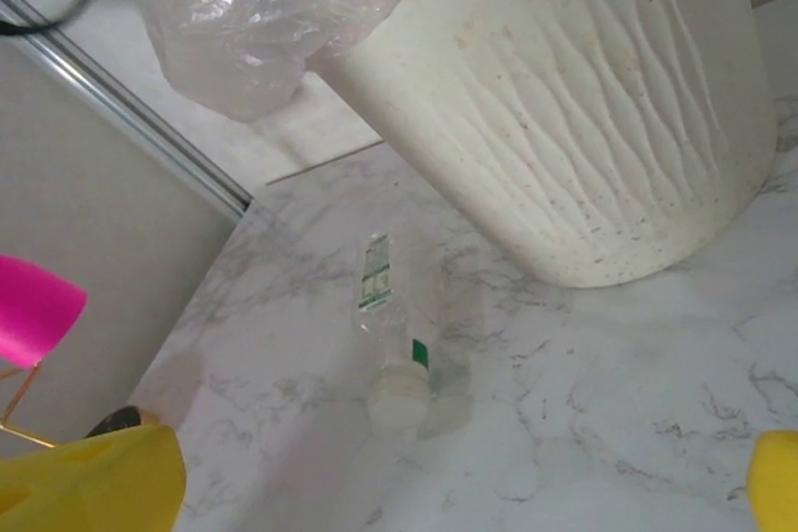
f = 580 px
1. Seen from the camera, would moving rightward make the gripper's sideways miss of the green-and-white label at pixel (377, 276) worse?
yes
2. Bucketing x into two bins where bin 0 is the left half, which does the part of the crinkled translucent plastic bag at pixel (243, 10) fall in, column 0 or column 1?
column 0
